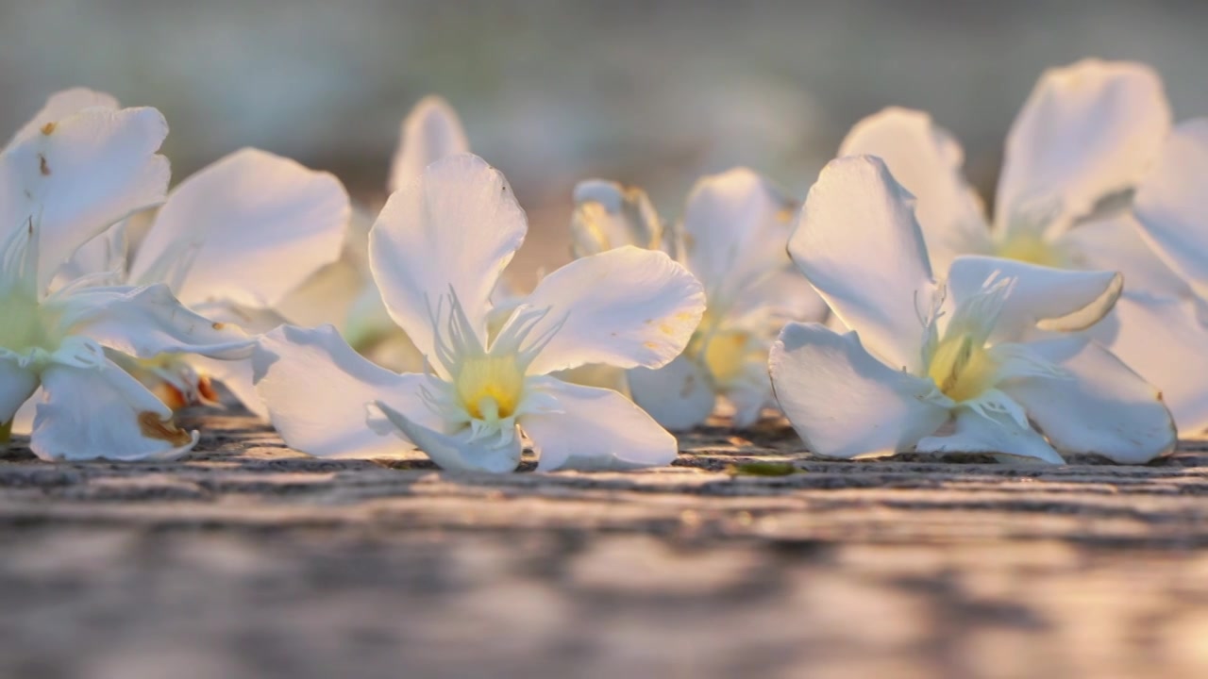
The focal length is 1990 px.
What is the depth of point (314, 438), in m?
0.178
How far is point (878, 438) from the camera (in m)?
0.183
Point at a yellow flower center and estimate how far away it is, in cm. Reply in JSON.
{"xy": [962, 368], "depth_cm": 19.2}
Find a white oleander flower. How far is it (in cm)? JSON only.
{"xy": [475, 360], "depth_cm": 18.4}
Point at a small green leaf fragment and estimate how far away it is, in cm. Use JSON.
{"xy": [763, 469], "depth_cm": 17.6}
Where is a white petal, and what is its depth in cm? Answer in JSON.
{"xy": [246, 228], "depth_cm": 20.9}
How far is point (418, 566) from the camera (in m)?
0.145
